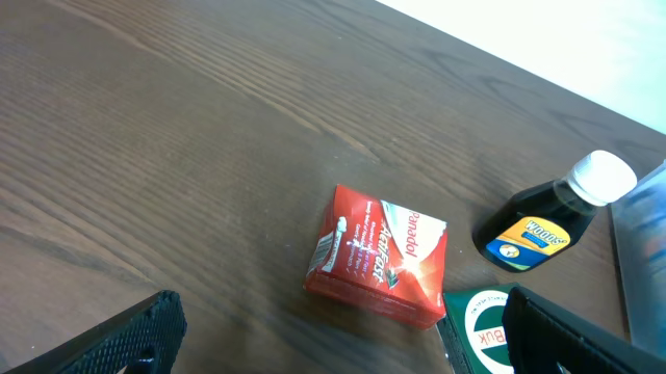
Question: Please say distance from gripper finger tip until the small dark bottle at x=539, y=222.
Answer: Distance is 196 millimeters.

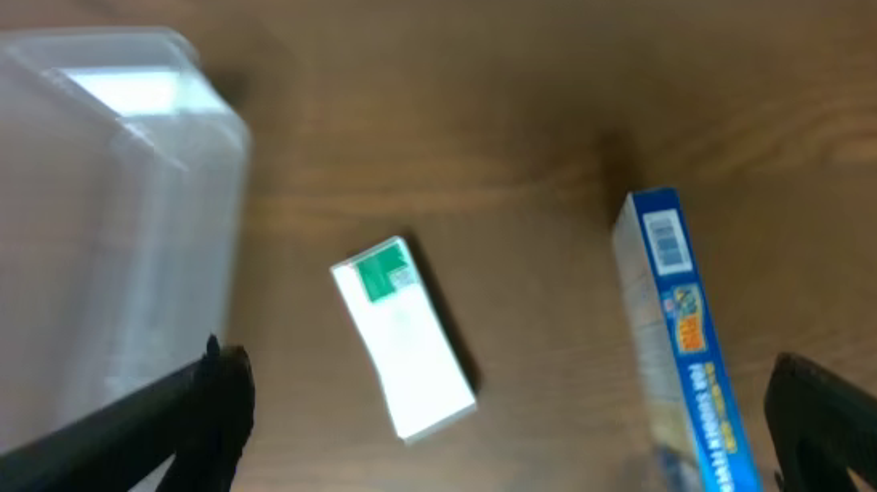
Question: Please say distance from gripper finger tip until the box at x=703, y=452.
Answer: Distance is 196 millimeters.

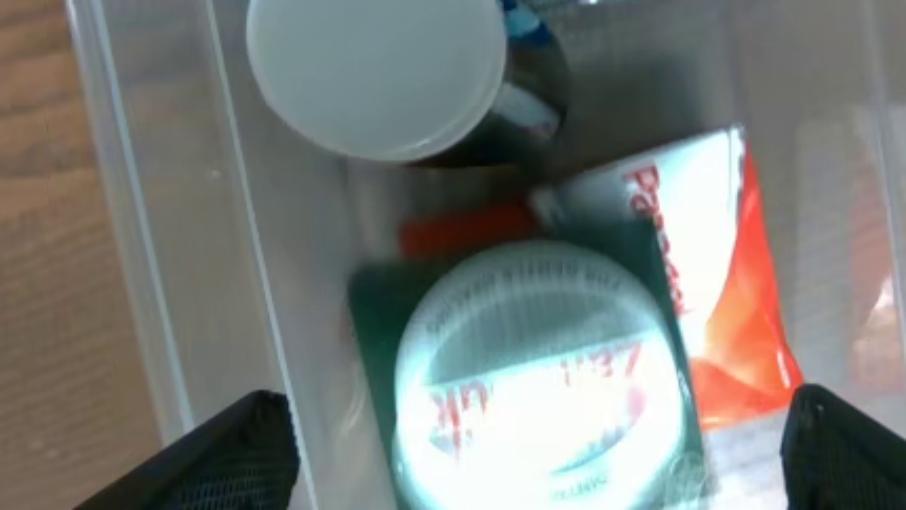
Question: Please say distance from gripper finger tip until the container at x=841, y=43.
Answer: Distance is 155 millimeters.

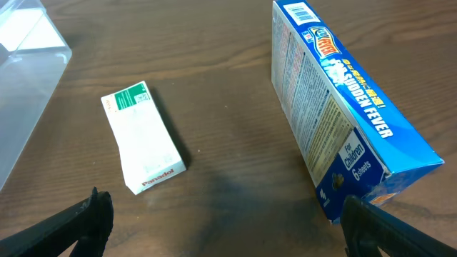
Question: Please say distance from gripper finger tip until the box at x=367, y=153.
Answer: Distance is 74 millimeters.

